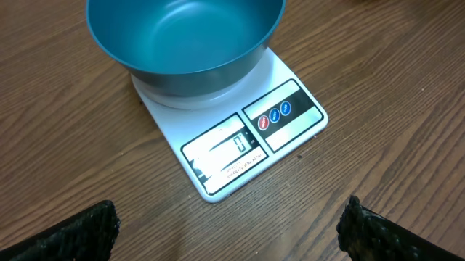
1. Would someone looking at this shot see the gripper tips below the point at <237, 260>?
no
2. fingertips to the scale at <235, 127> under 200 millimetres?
yes
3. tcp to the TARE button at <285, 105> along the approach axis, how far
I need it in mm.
roughly 162 millimetres
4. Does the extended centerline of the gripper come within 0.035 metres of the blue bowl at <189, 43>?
no
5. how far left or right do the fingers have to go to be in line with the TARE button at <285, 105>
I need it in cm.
right 5.4 centimetres
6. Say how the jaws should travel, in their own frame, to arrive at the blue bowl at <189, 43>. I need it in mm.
left 48 millimetres / up 44 millimetres / forward 206 millimetres
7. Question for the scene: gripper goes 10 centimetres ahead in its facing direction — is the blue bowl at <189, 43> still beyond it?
yes
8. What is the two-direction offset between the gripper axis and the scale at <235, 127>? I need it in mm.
right 2 millimetres / down 29 millimetres
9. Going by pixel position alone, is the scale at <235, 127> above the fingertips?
yes
